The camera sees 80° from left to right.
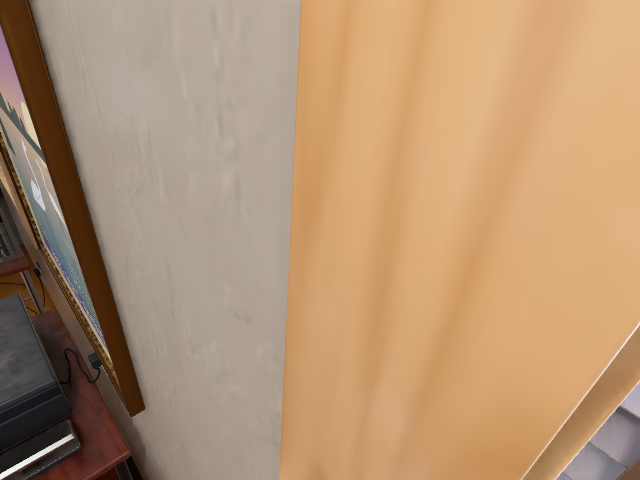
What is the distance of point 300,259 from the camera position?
0.469 ft

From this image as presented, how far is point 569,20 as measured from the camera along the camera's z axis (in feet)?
0.203

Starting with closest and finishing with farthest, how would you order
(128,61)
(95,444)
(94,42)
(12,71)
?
(128,61) → (94,42) → (12,71) → (95,444)

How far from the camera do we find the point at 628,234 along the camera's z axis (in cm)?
6.6

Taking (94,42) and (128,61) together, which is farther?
(94,42)

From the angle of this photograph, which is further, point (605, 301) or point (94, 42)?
point (94, 42)

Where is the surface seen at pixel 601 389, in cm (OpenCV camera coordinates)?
(7.1, 3.8, 9.6)

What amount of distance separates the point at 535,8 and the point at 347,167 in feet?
0.185

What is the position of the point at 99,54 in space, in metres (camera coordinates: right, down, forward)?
(-0.166, -0.140, 0.286)

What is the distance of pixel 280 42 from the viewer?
14.0 cm

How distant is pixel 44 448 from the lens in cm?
91.0

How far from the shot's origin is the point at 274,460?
29.8 cm

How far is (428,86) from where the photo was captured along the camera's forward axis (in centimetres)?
8.3

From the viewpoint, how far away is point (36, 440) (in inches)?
36.81

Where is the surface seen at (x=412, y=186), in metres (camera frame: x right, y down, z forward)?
(0.023, -0.013, 0.095)

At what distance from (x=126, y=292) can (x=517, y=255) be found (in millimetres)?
537

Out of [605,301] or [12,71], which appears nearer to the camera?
[605,301]

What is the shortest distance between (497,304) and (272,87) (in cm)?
11.6

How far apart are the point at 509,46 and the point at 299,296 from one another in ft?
0.360

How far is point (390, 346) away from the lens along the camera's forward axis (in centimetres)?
12.1

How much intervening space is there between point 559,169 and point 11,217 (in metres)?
3.552

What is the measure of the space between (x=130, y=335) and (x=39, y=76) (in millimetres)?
386

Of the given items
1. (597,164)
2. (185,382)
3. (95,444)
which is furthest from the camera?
(95,444)
